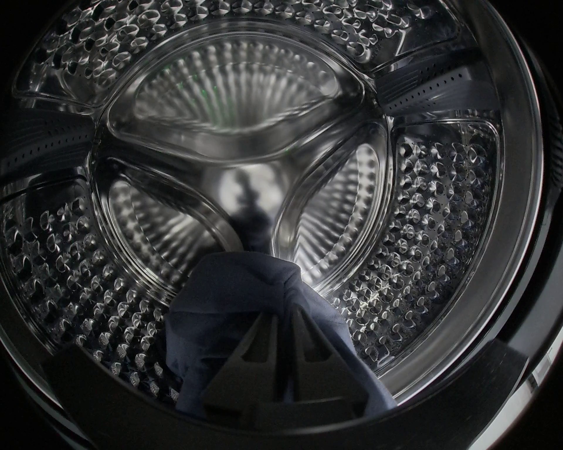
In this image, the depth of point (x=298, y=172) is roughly 0.18 m.
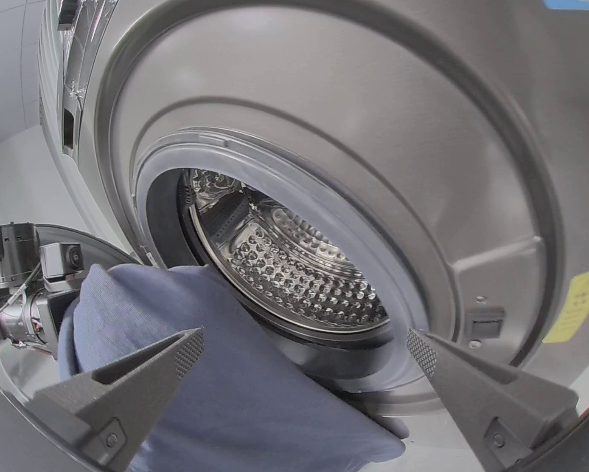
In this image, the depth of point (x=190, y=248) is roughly 0.32 m.
